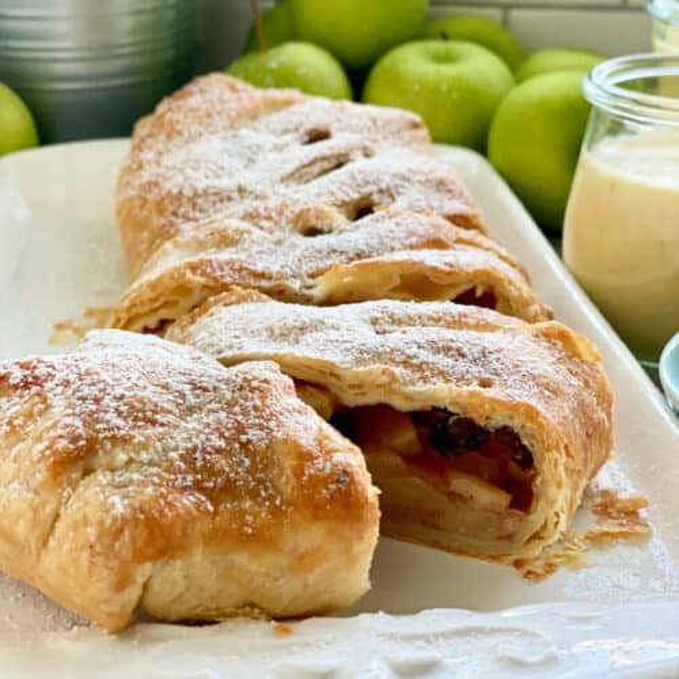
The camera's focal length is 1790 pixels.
how far away is the green apple seen at column 541, row 141 from the camera in this shot
(in metres) Return JSON.
Answer:
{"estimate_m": 0.857}
